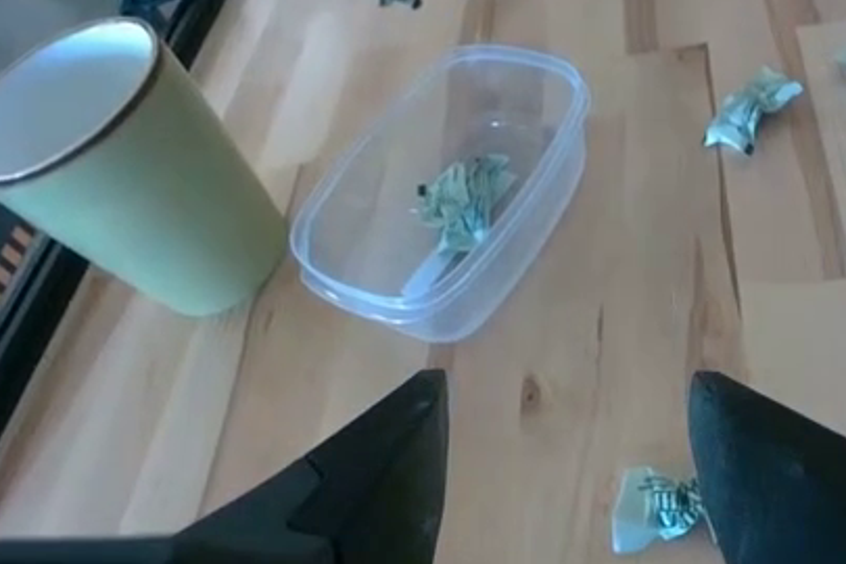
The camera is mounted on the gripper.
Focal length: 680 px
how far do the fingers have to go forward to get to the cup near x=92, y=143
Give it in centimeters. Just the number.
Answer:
15.5
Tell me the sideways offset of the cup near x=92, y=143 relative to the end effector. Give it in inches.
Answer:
left by 6.5
